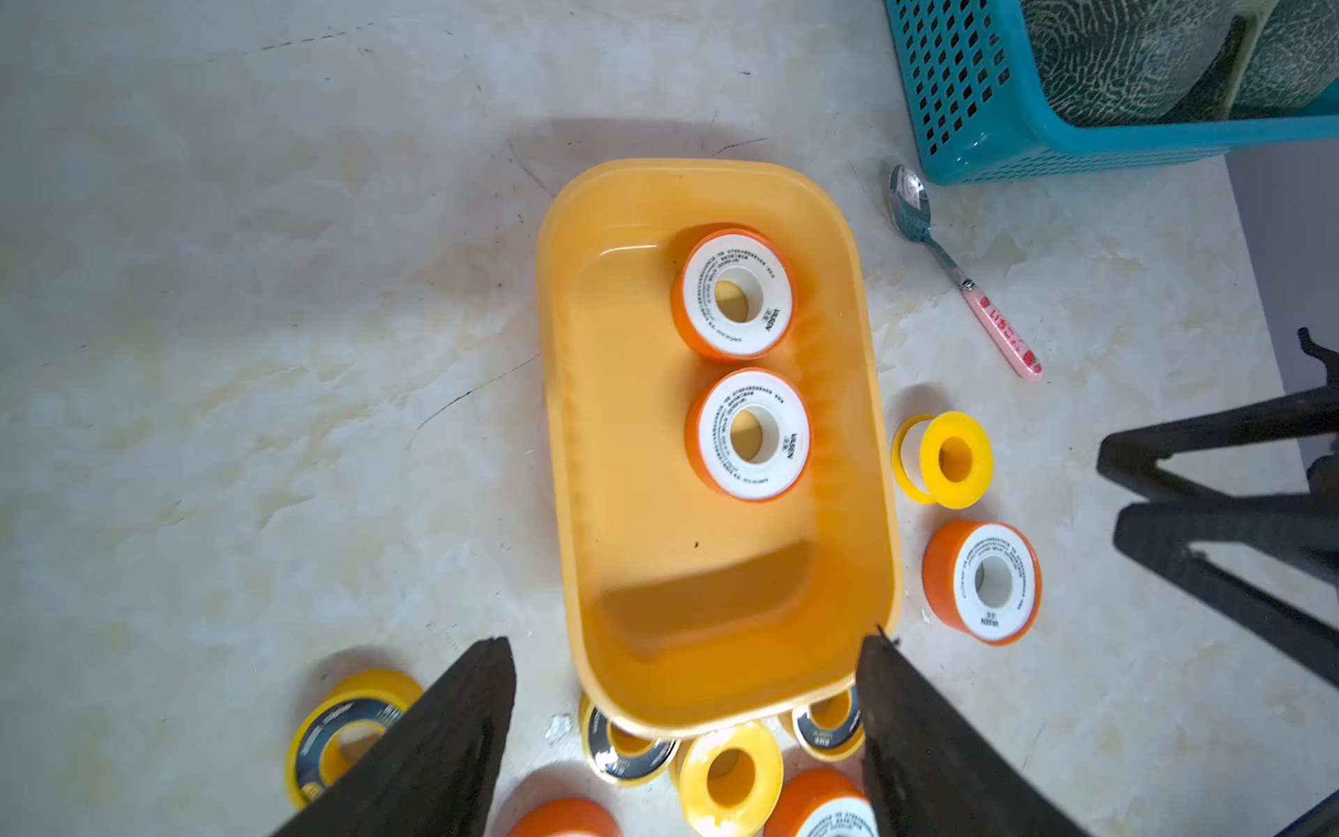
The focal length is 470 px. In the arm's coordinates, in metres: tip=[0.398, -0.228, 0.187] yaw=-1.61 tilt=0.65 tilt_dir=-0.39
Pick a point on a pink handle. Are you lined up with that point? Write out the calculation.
Pink handle: pixel (1002, 331)
Going straight down, the gripper lands at: (596, 549)
Offset right in the image ≈ 0.278 m
Offset up in the image ≈ 0.130 m
Image right, in the arm's axes = (cos(yaw), sin(yaw)) = (cos(-1.61), sin(-1.61)) = (-0.039, -0.999)
Image up, in the arm's axes = (-sin(yaw), cos(yaw)) = (0.999, -0.039)
Move = offset right * image right + offset up * image up = 0.278 * (-0.039, -0.999) + 0.130 * (0.999, -0.039) = (0.119, -0.283) m
Goal = tip + move = (0.398, -0.228) + (0.119, -0.283) = (0.517, -0.511) m
Distance to move = sqrt(0.119^2 + (-0.283)^2) = 0.307 m
Lined up (within 0.02 m)? 0.307 >= 0.02, so no
